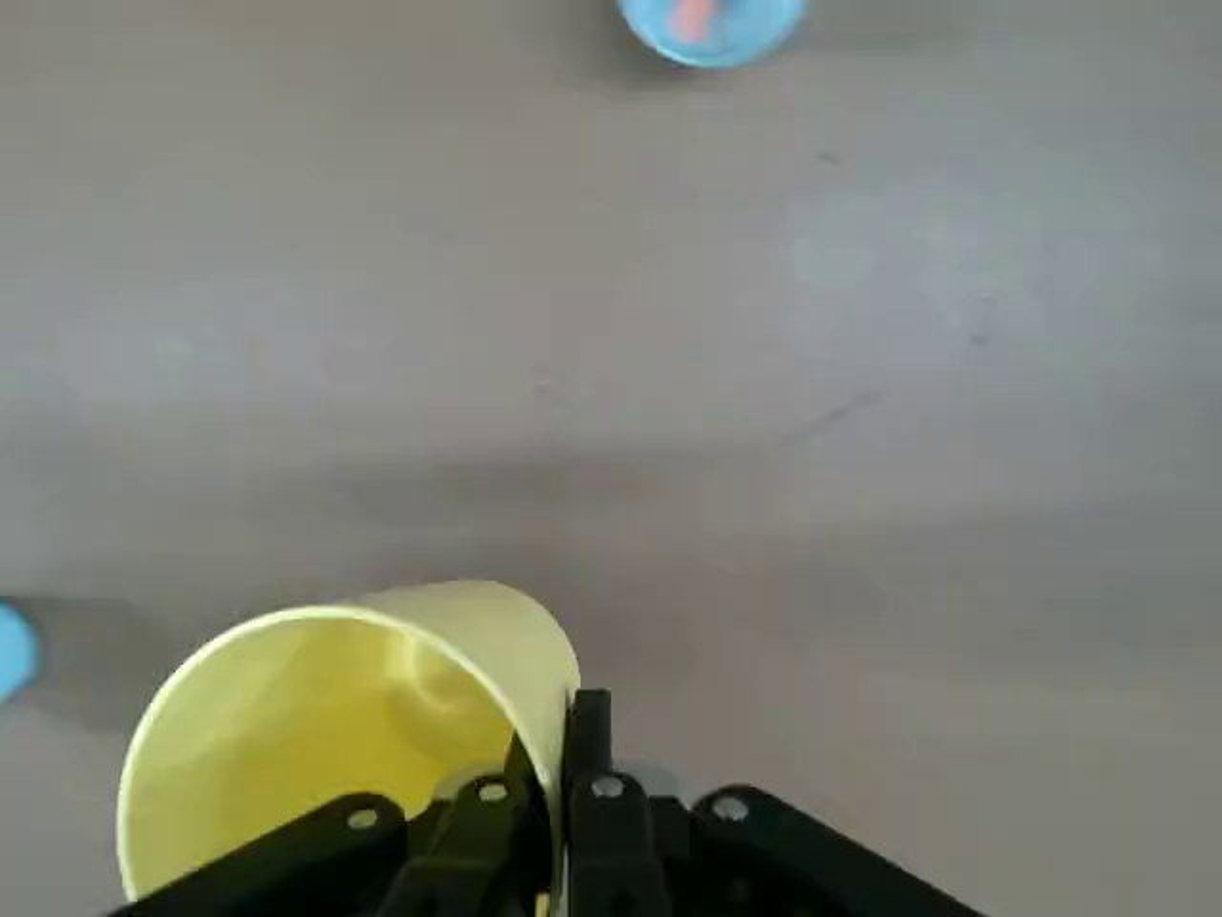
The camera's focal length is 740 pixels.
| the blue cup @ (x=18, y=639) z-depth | 399mm. |
